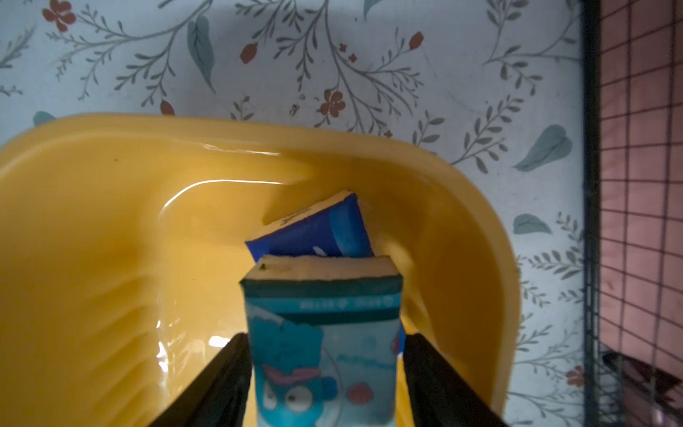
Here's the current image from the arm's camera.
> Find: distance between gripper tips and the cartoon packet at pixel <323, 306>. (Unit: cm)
3 cm
